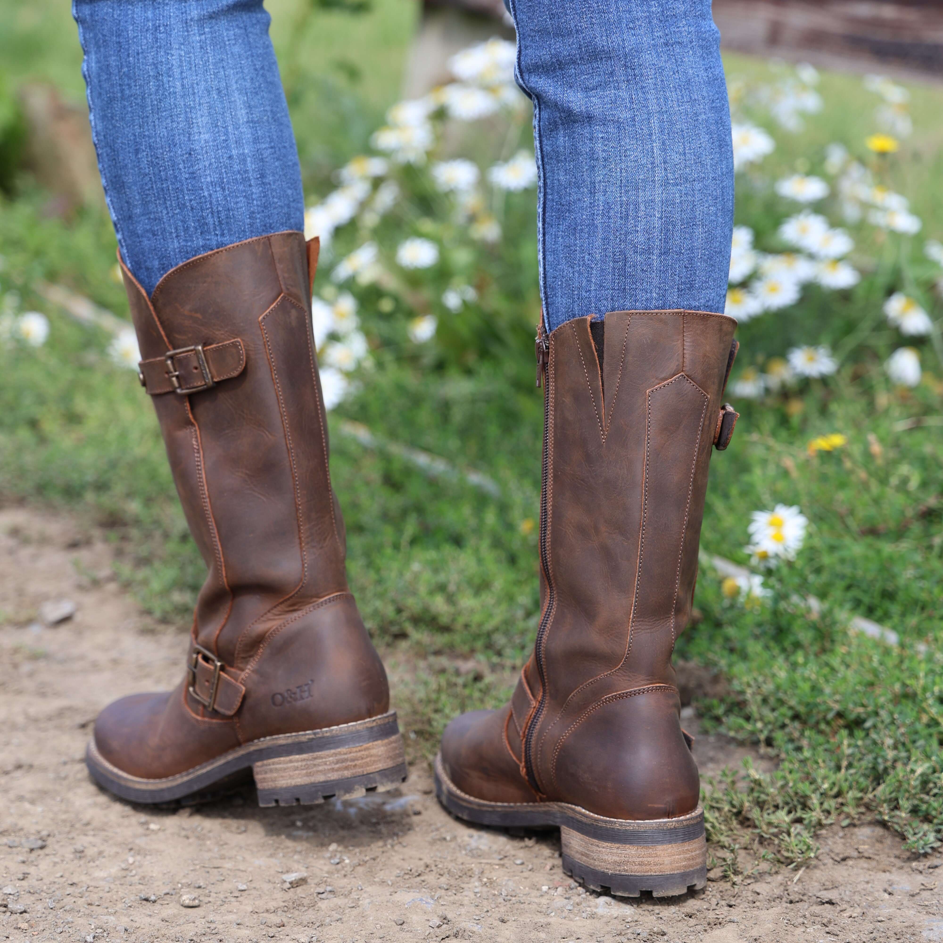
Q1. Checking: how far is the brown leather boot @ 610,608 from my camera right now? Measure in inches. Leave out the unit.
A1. 36.6

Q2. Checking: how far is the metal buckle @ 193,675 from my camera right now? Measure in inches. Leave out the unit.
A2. 40.3

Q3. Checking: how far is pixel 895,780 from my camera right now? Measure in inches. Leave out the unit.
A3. 38.5

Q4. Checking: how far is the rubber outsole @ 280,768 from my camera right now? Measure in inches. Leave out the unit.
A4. 38.3

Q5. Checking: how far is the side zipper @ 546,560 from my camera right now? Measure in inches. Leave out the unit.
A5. 37.8

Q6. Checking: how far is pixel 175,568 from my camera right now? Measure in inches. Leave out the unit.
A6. 52.5

